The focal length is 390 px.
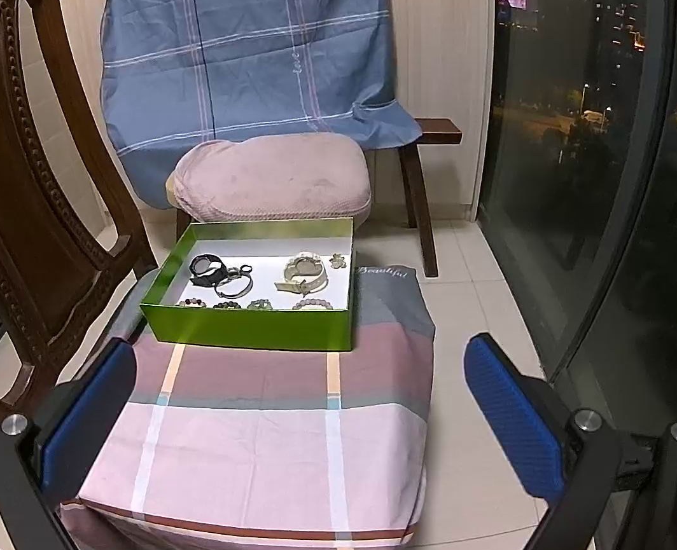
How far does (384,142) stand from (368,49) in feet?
1.024

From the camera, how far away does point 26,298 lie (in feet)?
1.112

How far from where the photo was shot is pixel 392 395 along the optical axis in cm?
43.2

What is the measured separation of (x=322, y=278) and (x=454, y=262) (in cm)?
85.3

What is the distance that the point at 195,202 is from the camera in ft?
2.212

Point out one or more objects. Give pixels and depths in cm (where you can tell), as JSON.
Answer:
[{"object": "green box", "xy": [246, 324], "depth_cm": 46.7}, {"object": "dark bangle", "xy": [235, 287]}, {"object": "black watch", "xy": [208, 268], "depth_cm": 62.2}, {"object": "pink plaid cloth", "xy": [259, 439], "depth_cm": 39.5}, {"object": "pink cushion", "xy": [272, 184], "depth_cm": 69.8}, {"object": "cream watch", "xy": [307, 275], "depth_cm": 59.6}]

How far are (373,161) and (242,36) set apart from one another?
621 mm

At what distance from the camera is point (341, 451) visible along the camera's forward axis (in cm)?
38.1

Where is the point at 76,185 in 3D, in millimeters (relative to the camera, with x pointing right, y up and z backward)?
(-1046, 332, -1282)

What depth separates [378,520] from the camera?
12.59 inches

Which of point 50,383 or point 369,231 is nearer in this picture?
point 50,383

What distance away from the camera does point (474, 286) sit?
121.3 centimetres

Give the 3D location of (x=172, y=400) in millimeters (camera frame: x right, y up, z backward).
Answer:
(-198, -159, -430)

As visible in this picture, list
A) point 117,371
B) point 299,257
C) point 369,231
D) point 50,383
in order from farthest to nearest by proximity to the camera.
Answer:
point 369,231 > point 299,257 > point 50,383 > point 117,371

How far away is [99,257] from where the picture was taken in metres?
0.473

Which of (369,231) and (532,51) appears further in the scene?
(369,231)

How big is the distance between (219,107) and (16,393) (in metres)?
1.022

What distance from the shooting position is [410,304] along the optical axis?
0.563 metres
